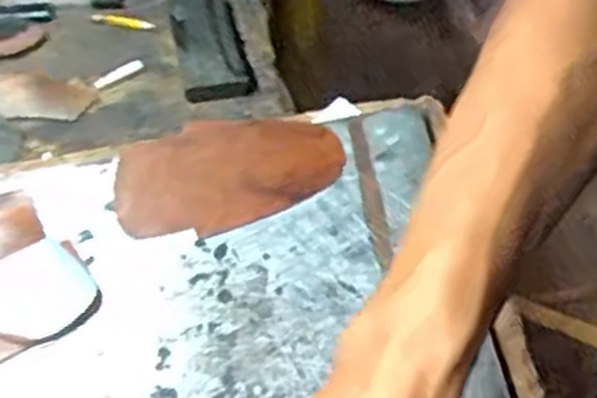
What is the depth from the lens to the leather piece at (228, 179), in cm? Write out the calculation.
Edges: (114, 211), (334, 133)
Physical size across the view ≈ 15.7 cm
Size in pixels = √((334 − 114)² + (211 − 133)²) = 233 px
Focal length ≈ 830 px
Depth = focal length × physical size / size in pixels = 830 × 15.7 / 233 = 55.9 cm
